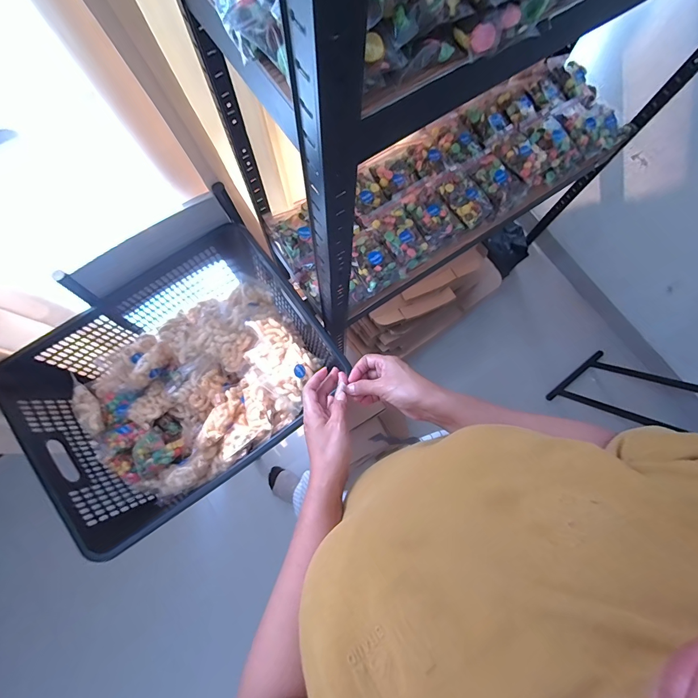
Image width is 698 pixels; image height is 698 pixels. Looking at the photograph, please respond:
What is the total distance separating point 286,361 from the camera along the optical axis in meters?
0.782

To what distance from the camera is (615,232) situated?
1.166 m

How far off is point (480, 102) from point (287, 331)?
0.677 metres

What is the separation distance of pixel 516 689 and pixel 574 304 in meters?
1.461

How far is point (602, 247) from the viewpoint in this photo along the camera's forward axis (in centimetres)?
122.4

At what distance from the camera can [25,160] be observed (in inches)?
22.19

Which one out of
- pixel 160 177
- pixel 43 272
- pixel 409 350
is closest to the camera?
pixel 43 272

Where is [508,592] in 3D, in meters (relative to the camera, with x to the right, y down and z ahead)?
(0.088, 0.133, 0.202)

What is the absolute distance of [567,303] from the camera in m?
1.379

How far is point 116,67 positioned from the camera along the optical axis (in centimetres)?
43.5

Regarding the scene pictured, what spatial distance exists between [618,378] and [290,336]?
3.934ft

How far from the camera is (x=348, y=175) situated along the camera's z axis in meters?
0.338

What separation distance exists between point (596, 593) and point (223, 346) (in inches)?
28.89

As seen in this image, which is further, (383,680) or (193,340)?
(193,340)

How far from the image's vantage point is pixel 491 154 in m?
0.808

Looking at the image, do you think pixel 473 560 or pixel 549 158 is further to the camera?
pixel 549 158

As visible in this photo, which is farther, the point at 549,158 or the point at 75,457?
the point at 549,158

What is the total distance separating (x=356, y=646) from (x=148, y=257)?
0.720 metres

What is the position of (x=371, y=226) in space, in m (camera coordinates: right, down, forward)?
(0.048, -0.256, 0.768)

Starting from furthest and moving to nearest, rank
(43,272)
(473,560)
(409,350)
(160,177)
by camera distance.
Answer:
1. (409,350)
2. (160,177)
3. (43,272)
4. (473,560)

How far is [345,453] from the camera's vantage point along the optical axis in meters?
0.427

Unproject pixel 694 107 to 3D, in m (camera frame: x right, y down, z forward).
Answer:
(0.750, -0.524, 0.800)

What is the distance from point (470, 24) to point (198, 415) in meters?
0.811
